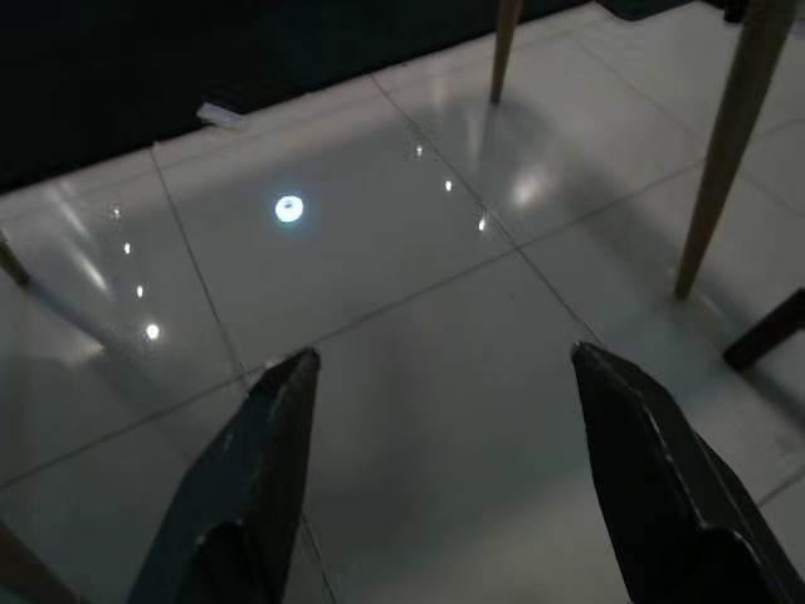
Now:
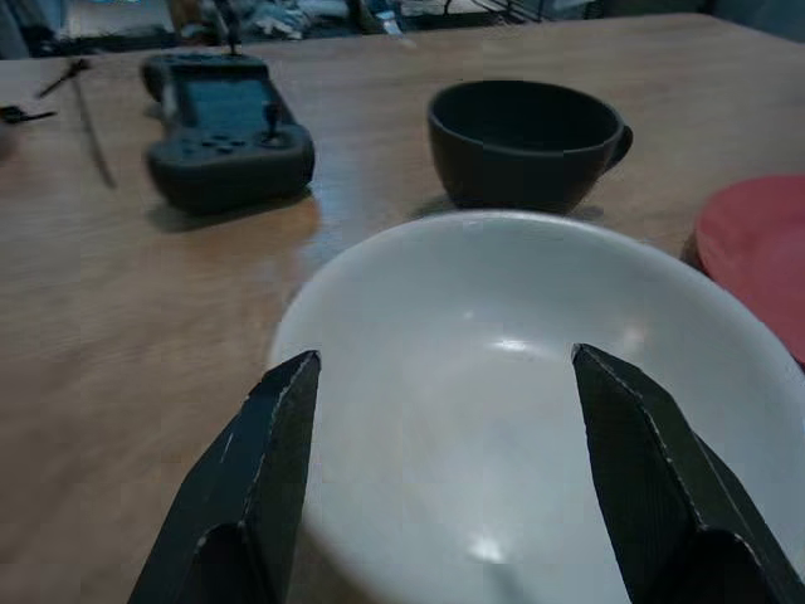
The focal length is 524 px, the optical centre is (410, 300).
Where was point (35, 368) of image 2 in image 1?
out of view
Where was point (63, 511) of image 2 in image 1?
out of view
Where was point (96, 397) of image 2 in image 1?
out of view
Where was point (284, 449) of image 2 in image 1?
on the gripper
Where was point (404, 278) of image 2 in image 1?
out of view
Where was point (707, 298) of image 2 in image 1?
out of view
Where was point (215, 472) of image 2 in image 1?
on the gripper
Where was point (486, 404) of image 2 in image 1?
out of view
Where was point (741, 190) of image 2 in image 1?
out of view
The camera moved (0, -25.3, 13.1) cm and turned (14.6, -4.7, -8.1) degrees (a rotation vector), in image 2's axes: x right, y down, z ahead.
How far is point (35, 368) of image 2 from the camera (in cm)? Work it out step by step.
In image 1: out of view, so can't triangulate
Depth ≈ 20.4 cm
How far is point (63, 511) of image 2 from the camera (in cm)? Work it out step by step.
In image 1: out of view, so can't triangulate
Depth ≈ 16.0 cm
